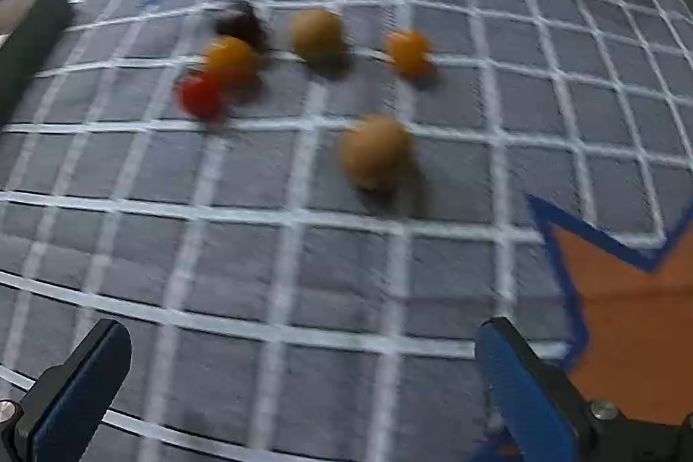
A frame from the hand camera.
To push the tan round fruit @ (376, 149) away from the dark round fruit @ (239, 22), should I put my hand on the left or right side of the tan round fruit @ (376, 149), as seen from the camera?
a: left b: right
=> a
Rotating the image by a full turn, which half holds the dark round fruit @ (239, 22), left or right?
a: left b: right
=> a
